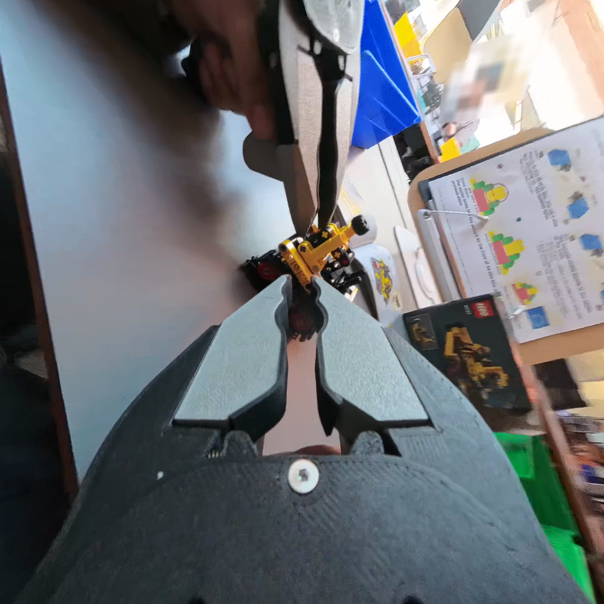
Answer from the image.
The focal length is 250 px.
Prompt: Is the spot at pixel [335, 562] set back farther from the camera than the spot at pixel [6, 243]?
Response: No

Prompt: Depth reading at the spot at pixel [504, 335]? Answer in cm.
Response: Around 30.9 cm

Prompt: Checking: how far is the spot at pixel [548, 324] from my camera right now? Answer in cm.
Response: Around 37.9 cm

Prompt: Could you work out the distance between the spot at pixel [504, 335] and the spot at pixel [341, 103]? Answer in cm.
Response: Around 31.3 cm

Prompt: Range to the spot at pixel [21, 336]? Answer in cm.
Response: Around 31.2 cm

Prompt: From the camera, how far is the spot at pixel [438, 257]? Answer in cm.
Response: Around 38.8 cm

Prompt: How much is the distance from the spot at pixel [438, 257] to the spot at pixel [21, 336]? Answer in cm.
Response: Around 56.9 cm

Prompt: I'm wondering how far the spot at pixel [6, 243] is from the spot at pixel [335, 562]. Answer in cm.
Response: Around 32.0 cm

